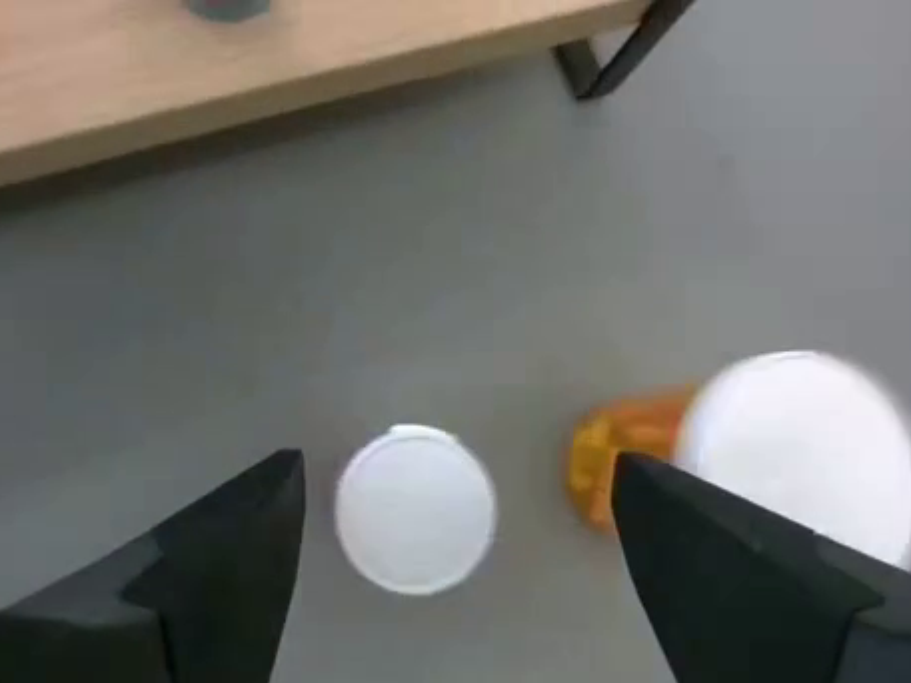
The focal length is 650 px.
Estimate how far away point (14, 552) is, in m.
0.15
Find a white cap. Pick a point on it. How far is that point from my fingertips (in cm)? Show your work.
Where the fingertips would meet: at (463, 479), depth ≈ 11.0 cm
White cap: at (412, 492), depth ≈ 11.1 cm
Ahead = object depth - fingertip depth = 11.1 - 11.0 = 0.1 cm
Right of the fingertips ≈ -0.8 cm
Down from the fingertips ≈ 0.2 cm
Distance = √(ahead² + right² + down²) = √(0.1² + (-0.8)² + 0.2²) = 0.8 cm
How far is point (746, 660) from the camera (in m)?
0.07
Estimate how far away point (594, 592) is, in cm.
17.8
